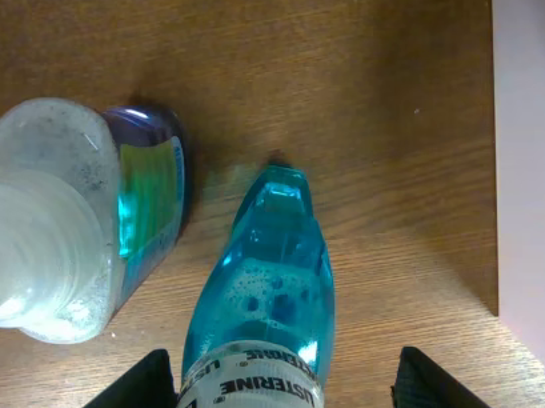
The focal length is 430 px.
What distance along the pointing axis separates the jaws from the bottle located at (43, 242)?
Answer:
2.5 centimeters.
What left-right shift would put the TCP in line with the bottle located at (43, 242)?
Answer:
6.2 centimeters to the left.
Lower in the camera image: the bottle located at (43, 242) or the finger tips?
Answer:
The finger tips.
